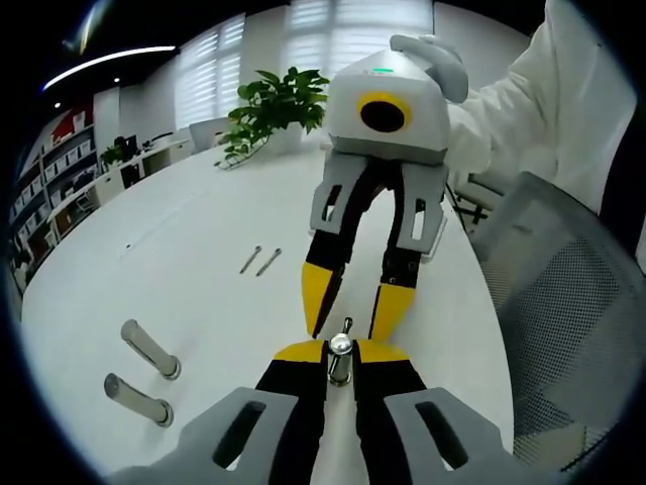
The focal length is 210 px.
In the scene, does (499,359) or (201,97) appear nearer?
(499,359)

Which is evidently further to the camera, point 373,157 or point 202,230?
point 202,230

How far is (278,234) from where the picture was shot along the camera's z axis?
1.000 feet

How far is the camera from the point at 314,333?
13.3 centimetres

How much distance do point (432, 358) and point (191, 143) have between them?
3.387 meters

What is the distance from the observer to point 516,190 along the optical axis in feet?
0.793

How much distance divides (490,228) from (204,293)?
0.419 meters

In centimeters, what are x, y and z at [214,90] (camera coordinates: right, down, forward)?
(-181.9, -232.5, 214.5)

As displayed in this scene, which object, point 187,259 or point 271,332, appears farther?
point 187,259

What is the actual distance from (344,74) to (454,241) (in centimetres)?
30.9

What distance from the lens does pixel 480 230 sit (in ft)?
1.000

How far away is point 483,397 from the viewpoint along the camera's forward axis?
0.389 ft

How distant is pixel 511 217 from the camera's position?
0.248 meters

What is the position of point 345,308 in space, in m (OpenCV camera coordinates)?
(0.009, 0.061, 0.206)

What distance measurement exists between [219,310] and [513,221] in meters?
0.409

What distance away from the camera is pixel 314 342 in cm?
10.6

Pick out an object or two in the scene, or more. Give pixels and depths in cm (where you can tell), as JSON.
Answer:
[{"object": "mesh chair", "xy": [566, 332]}, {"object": "thin cotter pin", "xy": [345, 326]}, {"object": "potted plant", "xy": [273, 106], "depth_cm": 61.3}]

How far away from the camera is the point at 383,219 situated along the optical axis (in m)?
0.356
